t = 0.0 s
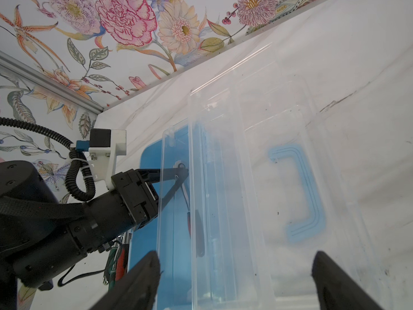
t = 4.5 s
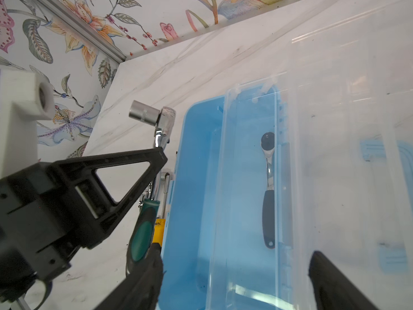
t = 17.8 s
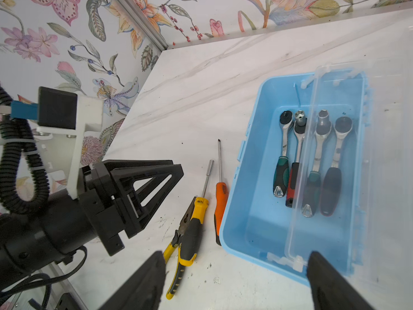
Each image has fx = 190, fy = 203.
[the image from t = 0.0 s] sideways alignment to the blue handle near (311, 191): Right 4.3 in.
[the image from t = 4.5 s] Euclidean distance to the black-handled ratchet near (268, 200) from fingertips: 6.8 in.
